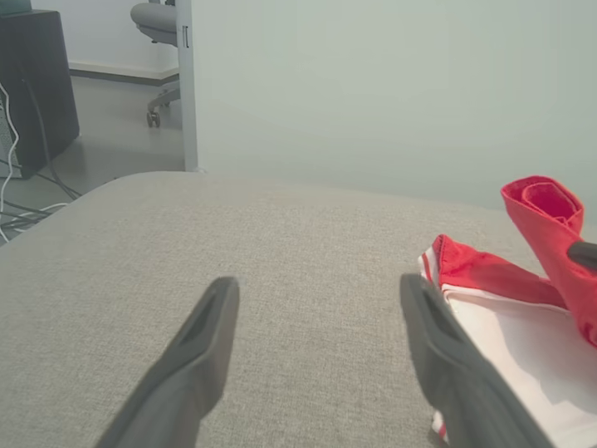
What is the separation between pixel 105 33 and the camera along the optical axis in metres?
2.915

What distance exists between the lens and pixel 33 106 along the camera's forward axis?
1307mm

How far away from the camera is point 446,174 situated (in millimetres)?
789

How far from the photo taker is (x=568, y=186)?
0.748 metres

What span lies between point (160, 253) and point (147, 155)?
160.0 centimetres

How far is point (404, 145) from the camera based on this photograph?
2.556 feet

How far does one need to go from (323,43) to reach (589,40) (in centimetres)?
44.2

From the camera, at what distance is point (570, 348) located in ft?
0.779

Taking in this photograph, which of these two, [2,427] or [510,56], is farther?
[510,56]

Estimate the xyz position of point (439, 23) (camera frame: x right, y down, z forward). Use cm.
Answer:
(23.5, -33.2, 68.7)

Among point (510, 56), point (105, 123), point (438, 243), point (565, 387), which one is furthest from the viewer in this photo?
point (105, 123)

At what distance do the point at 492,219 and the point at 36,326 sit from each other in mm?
432

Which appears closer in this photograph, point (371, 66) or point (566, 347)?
point (566, 347)

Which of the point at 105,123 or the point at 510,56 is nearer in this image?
the point at 510,56

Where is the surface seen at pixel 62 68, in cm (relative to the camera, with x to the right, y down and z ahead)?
(-85.6, -56.4, 157.4)

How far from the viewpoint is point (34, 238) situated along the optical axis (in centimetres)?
35.7

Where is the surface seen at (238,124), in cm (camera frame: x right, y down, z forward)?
(-11.4, -19.2, 82.0)

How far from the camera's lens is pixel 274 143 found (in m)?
0.823

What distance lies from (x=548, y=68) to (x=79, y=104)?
2448 millimetres

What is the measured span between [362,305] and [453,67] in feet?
1.893

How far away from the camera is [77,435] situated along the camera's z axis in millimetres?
197

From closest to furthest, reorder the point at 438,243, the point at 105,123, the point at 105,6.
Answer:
the point at 438,243 → the point at 105,123 → the point at 105,6

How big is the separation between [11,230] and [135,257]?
1.023 metres
